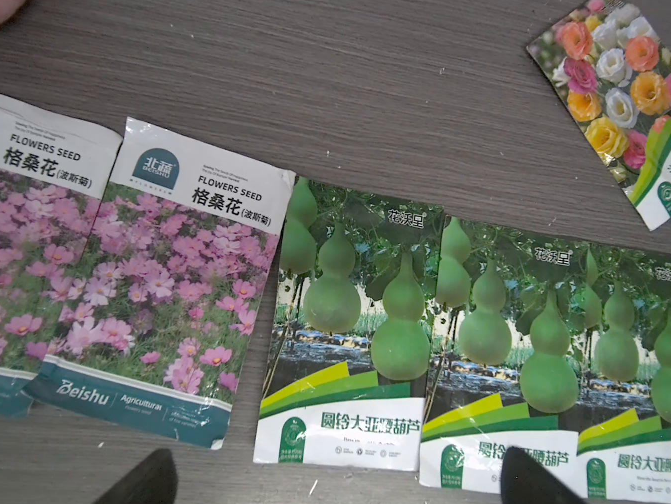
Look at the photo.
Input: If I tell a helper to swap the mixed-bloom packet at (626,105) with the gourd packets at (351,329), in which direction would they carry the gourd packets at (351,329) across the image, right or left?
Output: right
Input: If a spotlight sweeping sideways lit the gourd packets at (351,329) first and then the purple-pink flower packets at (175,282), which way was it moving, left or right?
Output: left
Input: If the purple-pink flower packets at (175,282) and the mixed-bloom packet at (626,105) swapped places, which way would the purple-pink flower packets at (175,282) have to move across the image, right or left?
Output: right
